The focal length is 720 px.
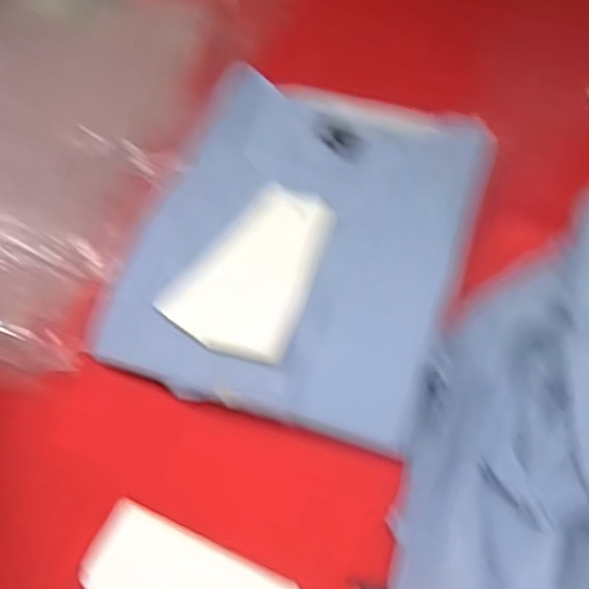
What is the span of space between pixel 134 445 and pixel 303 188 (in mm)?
203

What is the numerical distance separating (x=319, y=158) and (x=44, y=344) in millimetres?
224

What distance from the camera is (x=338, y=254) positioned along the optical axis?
1.566 feet

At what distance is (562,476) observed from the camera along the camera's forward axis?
0.402 m

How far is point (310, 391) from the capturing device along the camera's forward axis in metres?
0.440

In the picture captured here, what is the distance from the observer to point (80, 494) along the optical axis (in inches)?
17.32

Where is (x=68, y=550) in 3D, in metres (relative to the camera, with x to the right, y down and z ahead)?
(-0.132, 0.150, 0.428)

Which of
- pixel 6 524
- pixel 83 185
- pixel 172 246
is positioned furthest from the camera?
pixel 83 185

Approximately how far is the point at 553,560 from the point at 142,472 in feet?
0.802

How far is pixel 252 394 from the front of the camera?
43.7 cm

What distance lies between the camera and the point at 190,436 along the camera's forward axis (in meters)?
0.459

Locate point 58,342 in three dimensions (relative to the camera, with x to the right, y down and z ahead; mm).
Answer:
(-154, 31, 477)

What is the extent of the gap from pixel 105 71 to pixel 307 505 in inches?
16.01

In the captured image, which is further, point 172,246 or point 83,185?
point 83,185

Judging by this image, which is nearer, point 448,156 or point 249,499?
point 249,499

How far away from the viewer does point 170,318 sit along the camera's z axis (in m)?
0.458

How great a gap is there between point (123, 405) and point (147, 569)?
3.95 inches

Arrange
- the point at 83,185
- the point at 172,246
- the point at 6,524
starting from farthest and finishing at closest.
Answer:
the point at 83,185 > the point at 172,246 > the point at 6,524

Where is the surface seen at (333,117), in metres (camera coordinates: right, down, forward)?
(0.029, -0.130, 0.532)

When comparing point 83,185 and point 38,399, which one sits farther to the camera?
point 83,185

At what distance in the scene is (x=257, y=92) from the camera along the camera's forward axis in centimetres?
53.2

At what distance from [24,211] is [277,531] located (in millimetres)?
293

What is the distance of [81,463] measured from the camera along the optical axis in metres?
0.444
